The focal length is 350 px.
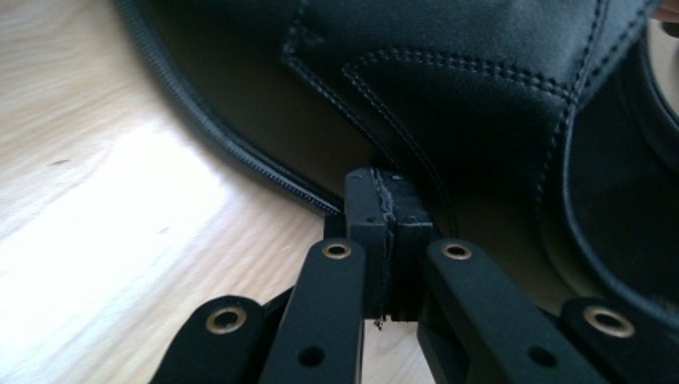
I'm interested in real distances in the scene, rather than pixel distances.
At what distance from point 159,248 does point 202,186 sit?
0.090 feet

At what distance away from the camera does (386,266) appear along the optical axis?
86mm

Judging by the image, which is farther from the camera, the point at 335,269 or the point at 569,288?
the point at 569,288

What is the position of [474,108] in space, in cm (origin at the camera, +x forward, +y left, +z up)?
(8.4, -3.3, 2.1)

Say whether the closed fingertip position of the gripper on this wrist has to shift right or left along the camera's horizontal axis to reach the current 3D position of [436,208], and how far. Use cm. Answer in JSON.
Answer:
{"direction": "right", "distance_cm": 1.9}

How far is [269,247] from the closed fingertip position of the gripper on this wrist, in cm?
4.9

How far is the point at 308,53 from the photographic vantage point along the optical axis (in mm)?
92

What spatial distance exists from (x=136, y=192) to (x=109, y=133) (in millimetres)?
25

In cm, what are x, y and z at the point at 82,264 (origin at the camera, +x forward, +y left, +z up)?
(11.4, 8.5, -2.4)

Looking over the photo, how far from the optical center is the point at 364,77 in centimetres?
9.0

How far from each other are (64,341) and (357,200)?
3.99 inches

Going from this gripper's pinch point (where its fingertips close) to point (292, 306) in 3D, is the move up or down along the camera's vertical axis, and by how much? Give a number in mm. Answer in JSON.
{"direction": "down", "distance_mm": 17}

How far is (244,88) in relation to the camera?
0.119 meters

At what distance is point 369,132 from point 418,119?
0.048 ft

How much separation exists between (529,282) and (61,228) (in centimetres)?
15.0

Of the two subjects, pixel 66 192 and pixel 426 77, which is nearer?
pixel 426 77

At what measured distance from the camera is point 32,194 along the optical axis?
0.114m

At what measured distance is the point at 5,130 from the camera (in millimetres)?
117

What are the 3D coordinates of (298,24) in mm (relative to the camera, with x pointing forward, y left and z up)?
(90, 11, 43)

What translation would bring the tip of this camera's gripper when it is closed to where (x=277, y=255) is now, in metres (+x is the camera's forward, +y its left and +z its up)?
(0.026, 0.034, -0.023)

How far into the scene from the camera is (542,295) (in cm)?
10.5

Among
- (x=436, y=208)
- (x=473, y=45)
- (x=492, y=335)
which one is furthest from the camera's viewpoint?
(x=436, y=208)

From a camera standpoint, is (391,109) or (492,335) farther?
(391,109)

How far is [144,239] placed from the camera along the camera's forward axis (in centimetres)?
12.3

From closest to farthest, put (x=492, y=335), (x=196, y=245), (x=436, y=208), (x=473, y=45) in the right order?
1. (x=492, y=335)
2. (x=473, y=45)
3. (x=436, y=208)
4. (x=196, y=245)

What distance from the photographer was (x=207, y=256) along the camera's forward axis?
5.05 inches
